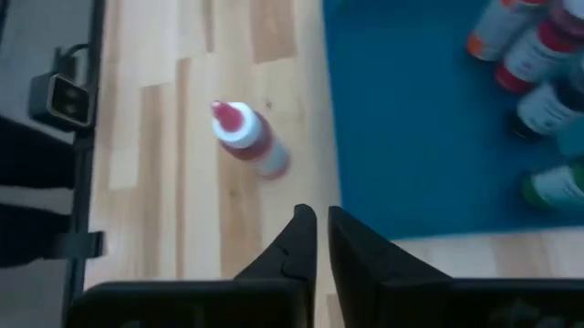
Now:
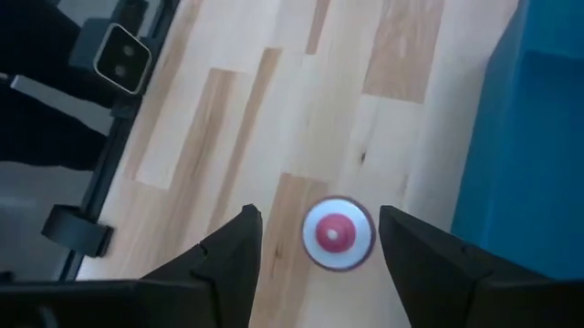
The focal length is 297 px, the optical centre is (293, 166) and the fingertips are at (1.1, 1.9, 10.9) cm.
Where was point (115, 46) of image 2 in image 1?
[61, 91]
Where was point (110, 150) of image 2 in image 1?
[82, 177]
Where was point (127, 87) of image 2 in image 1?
[79, 120]
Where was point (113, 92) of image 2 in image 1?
[69, 128]
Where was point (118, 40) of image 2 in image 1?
[61, 86]
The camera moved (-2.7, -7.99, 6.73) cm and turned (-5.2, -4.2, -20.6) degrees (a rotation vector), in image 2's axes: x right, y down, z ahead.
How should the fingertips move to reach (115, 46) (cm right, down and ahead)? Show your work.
Match in image 1: (61, 91)
Lens distortion: small
Without the rotation = (61, 91) rotated by (5.2, 4.2, 20.6) degrees = (130, -7)
Parallax in y = -7 - 46 = -53 px
Pixels from centre = -7 - 166 = -173 px
Depth = (focal length × move down - pixels from centre × move ahead) / parallax = (297 × (-7.99) - (-173) × 6.73) / (-53) = (-2373.03 - (-1164.29)) / (-53) = -1208.74 / (-53) = 22.8 cm
Right of the camera ≈ -13.8 cm
Down from the camera ≈ -9.3 cm
From the fingertips = (right, down, depth) - fingertips = (-13.8, -9.3, 22.8) - (1.1, 1.9, 10.9) = (-14.9, -11.2, 11.9) cm
Between the fingers? no
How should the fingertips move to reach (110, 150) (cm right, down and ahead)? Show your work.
Match in image 1: (82, 177)
Lens distortion: small
Without the rotation = (82, 177) rotated by (5.2, 4.2, 20.6) degrees = (124, 82)
Parallax in y = 82 - 150 = -68 px
Pixels from centre = 82 - 166 = -84 px
Depth = (focal length × move down - pixels from centre × move ahead) / parallax = (297 × (-7.99) - (-84) × 6.73) / (-68) = (-2373.03 - (-565.32)) / (-68) = -1807.71 / (-68) = 26.6 cm
Right of the camera = (x - centre x) × depth / focal length = (110 - 293) × 26.6 / 297 = -16.4 cm
Down from the camera = (y - centre y) × depth / focal length = (150 - 166) × 26.6 / 297 = -1.4 cm
From the fingertips = (right, down, depth) - fingertips = (-16.4, -1.4, 26.6) - (1.1, 1.9, 10.9) = (-17.5, -3.3, 15.7) cm
Between the fingers? no
